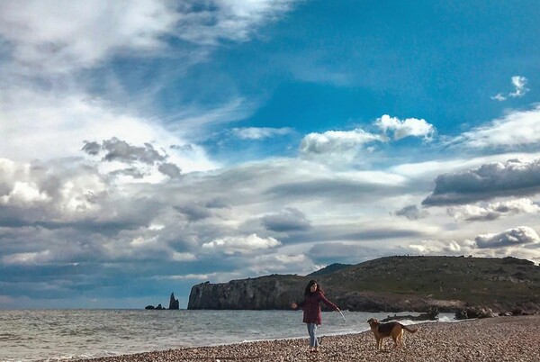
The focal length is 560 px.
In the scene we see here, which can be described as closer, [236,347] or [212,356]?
[212,356]

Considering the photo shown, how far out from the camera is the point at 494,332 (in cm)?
4016

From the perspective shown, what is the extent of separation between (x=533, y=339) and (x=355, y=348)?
40.8 ft

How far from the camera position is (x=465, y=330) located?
4356cm

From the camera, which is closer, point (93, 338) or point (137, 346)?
point (137, 346)

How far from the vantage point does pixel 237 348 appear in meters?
30.6

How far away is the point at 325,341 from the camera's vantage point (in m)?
35.8

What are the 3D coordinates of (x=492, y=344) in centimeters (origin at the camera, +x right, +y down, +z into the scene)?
(1091, 800, 2764)

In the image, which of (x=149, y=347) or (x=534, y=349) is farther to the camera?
(x=149, y=347)

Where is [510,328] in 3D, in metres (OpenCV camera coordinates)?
(19.91, 12.17, 46.66)

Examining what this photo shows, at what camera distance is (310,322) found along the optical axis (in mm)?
23719

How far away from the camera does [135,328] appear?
69.1 m

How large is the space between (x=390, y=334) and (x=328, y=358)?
176 inches

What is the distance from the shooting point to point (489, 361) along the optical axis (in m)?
20.4

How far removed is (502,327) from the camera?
4856 centimetres

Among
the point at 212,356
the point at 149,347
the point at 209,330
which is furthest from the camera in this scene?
the point at 209,330

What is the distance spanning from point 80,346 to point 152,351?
463 inches

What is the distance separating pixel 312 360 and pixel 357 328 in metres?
42.0

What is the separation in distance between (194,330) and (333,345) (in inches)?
1401

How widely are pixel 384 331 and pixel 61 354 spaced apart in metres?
20.8

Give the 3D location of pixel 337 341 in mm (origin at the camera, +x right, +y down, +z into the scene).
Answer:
(4092, 9805, 34438)

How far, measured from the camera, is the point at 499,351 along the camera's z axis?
78.4 feet

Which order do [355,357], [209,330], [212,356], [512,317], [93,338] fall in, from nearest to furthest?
[355,357] → [212,356] → [93,338] → [209,330] → [512,317]
